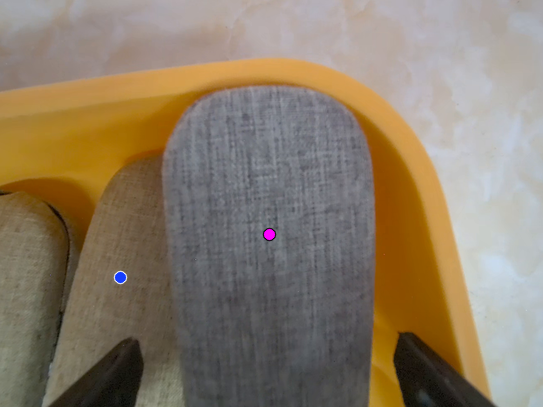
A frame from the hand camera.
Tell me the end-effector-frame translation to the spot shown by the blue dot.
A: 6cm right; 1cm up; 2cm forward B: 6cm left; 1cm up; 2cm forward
B: 6cm left; 1cm up; 2cm forward
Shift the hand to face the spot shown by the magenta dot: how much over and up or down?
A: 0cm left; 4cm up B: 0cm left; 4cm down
A: 0cm left; 4cm up
